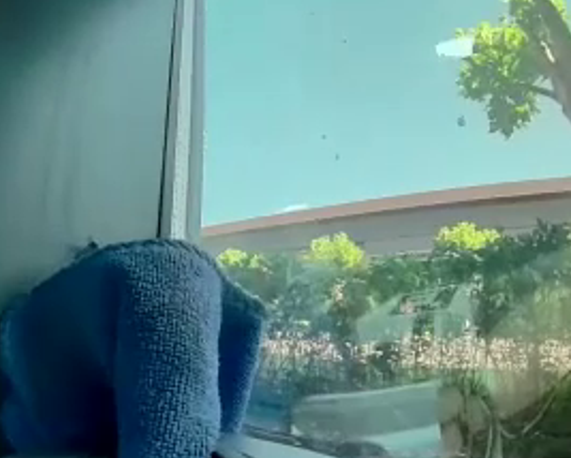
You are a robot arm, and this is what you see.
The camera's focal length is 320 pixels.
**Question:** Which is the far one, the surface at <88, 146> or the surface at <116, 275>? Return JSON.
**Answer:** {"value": "surface at <88, 146>"}

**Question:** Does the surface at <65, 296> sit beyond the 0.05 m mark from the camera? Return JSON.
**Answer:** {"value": true}

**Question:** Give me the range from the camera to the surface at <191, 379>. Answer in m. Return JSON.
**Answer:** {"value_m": 0.078}

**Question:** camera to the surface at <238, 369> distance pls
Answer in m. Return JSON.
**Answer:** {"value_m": 0.101}

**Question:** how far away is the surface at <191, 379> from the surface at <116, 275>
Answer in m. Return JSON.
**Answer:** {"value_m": 0.038}

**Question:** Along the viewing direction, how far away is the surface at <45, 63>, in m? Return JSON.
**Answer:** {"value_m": 0.104}

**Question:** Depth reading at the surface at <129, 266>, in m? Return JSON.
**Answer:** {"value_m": 0.086}

